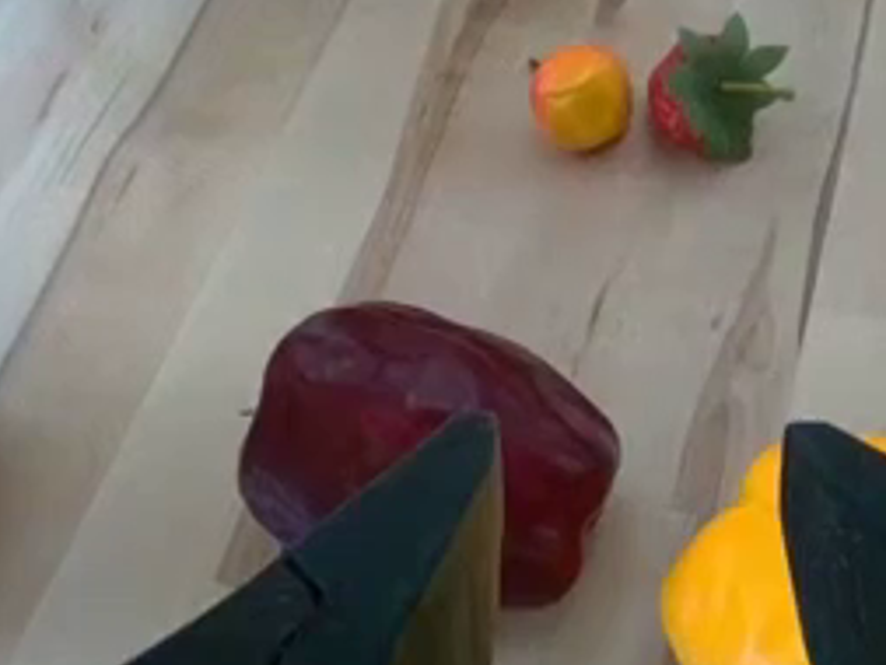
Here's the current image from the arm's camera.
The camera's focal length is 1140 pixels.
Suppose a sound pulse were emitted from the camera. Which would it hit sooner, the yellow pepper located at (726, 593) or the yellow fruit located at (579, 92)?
the yellow pepper
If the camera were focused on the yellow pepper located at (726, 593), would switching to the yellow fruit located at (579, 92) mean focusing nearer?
no
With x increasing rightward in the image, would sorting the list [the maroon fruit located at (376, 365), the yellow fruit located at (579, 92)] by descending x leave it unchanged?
no
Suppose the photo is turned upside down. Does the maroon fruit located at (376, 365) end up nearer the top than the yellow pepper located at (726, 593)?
no
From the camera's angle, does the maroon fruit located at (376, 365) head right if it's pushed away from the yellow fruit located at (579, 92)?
no
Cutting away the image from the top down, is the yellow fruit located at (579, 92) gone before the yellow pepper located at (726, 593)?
yes
